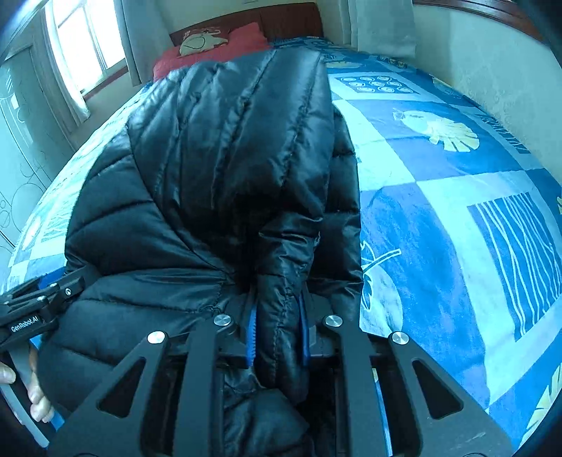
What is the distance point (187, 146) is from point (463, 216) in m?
0.252

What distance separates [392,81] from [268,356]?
607 mm

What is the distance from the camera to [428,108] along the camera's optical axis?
0.291 m

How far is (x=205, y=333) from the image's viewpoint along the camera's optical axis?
6.6 centimetres

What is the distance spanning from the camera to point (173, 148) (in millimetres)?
129

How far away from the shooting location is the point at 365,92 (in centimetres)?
35.4

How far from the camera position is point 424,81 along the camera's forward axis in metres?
0.392

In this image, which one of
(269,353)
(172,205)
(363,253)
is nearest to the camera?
(269,353)

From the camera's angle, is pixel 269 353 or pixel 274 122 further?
pixel 274 122

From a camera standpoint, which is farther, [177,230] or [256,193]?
[177,230]

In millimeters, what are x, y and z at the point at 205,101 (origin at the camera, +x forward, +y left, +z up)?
(127, 54, 91)

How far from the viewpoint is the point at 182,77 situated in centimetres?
14.3

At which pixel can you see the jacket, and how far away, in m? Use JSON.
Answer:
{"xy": [228, 158], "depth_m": 0.118}

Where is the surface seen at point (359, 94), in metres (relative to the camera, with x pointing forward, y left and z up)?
(0.352, -0.157, 0.273)

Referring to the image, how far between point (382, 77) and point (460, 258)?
524 millimetres

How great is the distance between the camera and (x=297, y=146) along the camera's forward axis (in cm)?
10.9

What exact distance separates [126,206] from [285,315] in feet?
0.432

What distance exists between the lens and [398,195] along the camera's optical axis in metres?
0.190
